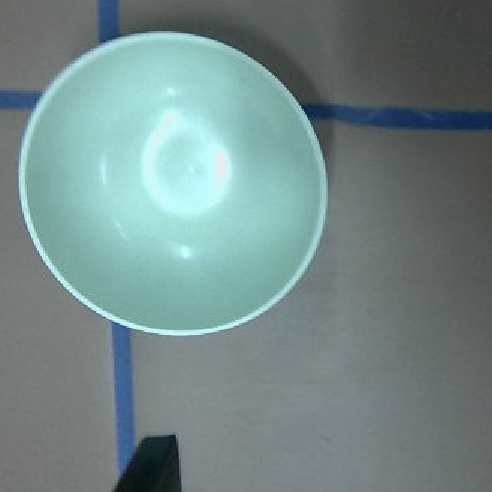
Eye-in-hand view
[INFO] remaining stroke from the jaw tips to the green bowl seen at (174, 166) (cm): 20
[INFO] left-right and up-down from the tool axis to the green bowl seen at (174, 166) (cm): 9 to the left, 5 up
